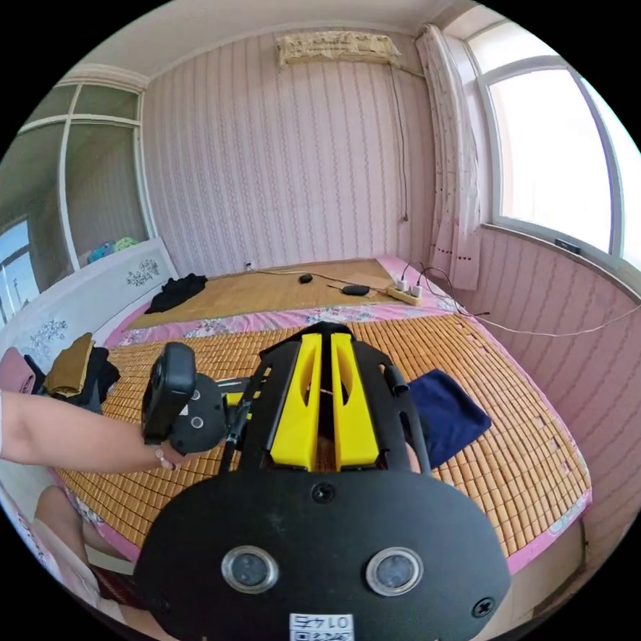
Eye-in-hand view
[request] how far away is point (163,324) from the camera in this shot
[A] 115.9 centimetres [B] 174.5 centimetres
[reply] [A] 115.9 centimetres
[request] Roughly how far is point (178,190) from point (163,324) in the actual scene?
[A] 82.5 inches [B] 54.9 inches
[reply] [B] 54.9 inches
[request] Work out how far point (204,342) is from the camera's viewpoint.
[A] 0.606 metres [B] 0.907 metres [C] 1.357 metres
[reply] [B] 0.907 metres
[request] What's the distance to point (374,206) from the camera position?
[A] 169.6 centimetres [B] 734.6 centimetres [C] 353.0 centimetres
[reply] [A] 169.6 centimetres
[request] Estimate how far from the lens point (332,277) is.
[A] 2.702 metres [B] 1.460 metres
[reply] [B] 1.460 metres
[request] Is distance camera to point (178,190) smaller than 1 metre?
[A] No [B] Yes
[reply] [A] No
